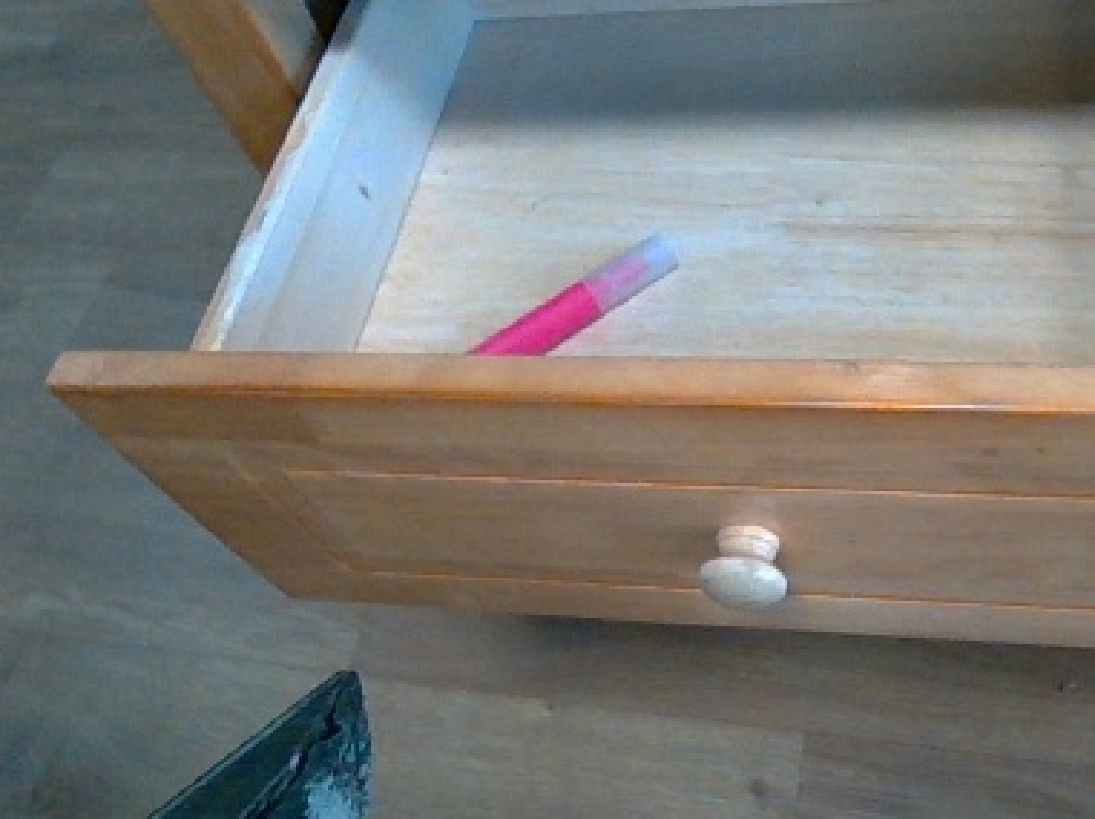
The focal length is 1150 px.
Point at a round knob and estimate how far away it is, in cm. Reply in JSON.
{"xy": [740, 581], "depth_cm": 31.5}
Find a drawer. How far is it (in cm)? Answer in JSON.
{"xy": [1027, 331], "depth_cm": 39.4}
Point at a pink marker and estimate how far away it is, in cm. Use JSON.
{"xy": [650, 260], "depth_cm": 42.2}
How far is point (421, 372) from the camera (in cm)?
28.7
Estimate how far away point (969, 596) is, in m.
0.342
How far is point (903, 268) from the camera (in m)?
0.416
